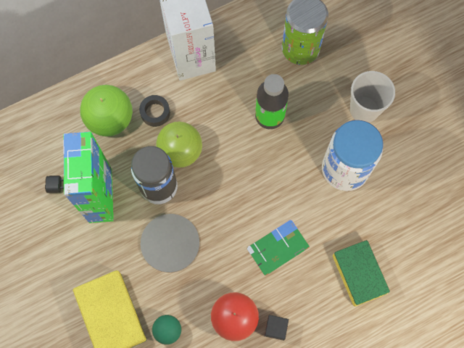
<question>What depth would a depth sensor at the camera report for the ball @ [166, 329]?
[a] 1039 mm
[b] 598 mm
[c] 1804 mm
[d] 345 mm</question>
<answer>[a] 1039 mm</answer>
<question>I want to know how far the jar @ [154, 175] is from the camera.
[a] 561 mm
[b] 1025 mm
[c] 1874 mm</question>
<answer>[b] 1025 mm</answer>
<question>distance camera the box @ [189, 36]
[a] 1066 mm
[b] 730 mm
[c] 500 mm
[d] 342 mm</question>
<answer>[a] 1066 mm</answer>
<question>What's the camera's distance to the surface at [254, 35]?
[a] 2443 mm
[b] 1227 mm</question>
<answer>[b] 1227 mm</answer>
<question>How far away from the viewer does the surface at [37, 272] sit?
[a] 2224 mm
[b] 1109 mm</question>
<answer>[b] 1109 mm</answer>
<question>How far is the can @ [304, 30] from where the picture was taken?
[a] 1096 mm
[b] 651 mm</question>
<answer>[a] 1096 mm</answer>
<question>depth from camera for the surface at [374, 150]
[a] 231 mm
[b] 2172 mm
[c] 1029 mm
[d] 487 mm</question>
<answer>[c] 1029 mm</answer>
